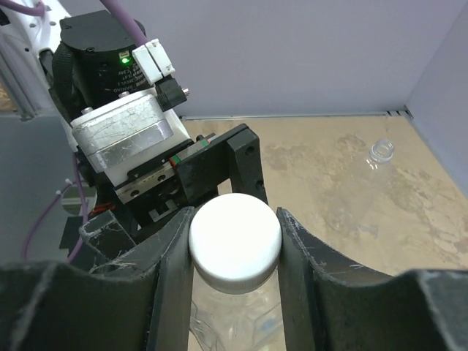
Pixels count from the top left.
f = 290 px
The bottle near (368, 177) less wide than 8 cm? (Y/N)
Y
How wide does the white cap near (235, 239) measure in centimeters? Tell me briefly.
About 3.8 cm.
